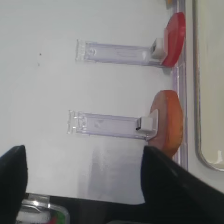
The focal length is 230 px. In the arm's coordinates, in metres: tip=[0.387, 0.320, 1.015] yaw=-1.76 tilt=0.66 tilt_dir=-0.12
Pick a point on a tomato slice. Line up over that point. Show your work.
Tomato slice: at (173, 39)
Spot straight below the gripper: (89, 163)
Offset right in the image ≈ 0.125 m
Offset up in the image ≈ 0.175 m
Image right, in the arm's axes = (cos(yaw), sin(yaw)) = (cos(-1.76), sin(-1.76)) = (-0.188, -0.982)
Image up, in the arm's axes = (-sin(yaw), cos(yaw)) = (0.982, -0.188)
Move = offset right × image right + offset up × image up = 0.125 × (-0.188, -0.982) + 0.175 × (0.982, -0.188) = (0.148, -0.156) m
Target = tip + move = (0.387, 0.320) + (0.148, -0.156) = (0.535, 0.164) m
Distance to move = √(0.148² + (-0.156)²) = 0.215 m
Lined up to begin with (within 0.02 m)? 0.215 ≥ 0.02, so no
